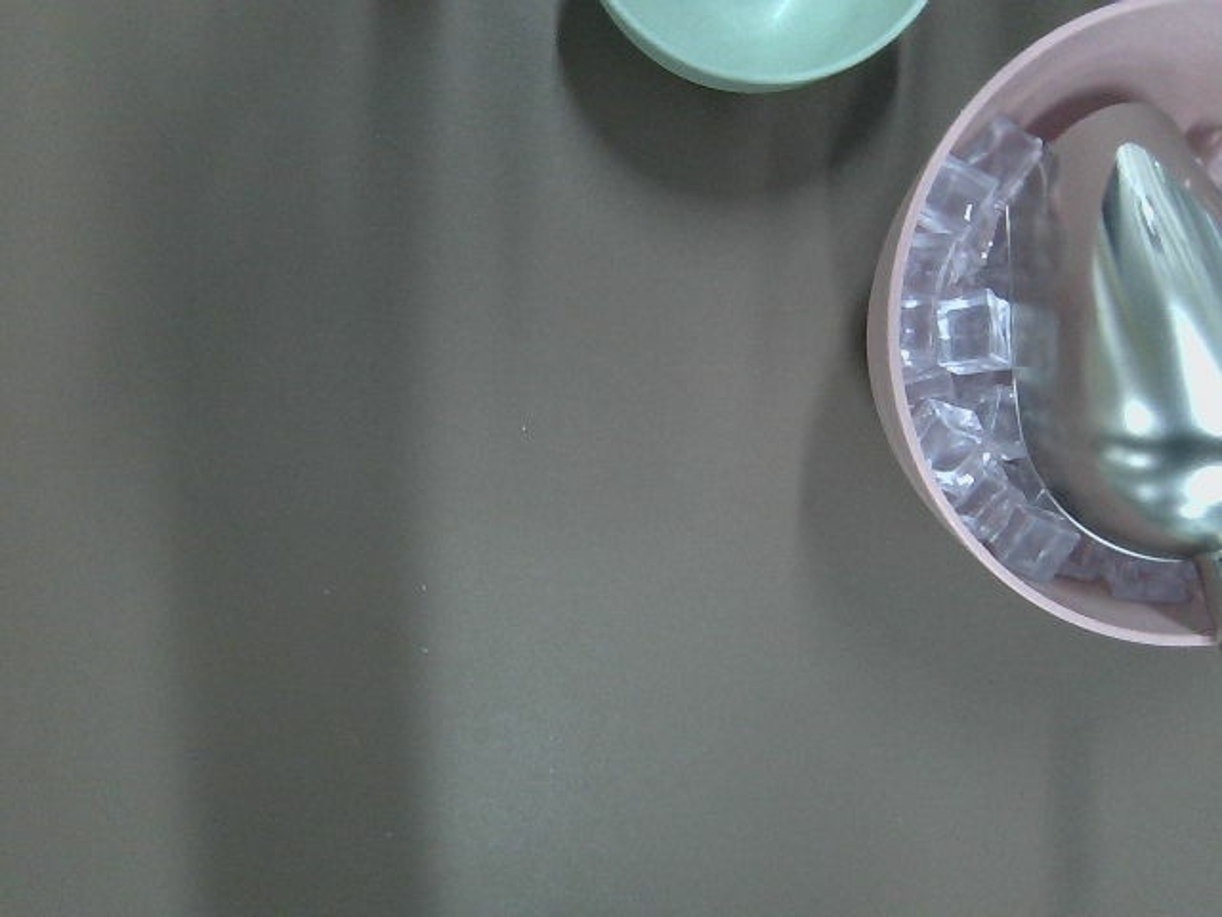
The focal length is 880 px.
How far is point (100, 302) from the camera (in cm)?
33.1
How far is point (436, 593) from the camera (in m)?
0.347
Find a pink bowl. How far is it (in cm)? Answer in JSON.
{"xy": [1135, 48], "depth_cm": 27.8}
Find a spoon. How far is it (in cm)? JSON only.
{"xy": [1117, 352], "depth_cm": 27.7}
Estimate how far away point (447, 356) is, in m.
0.342
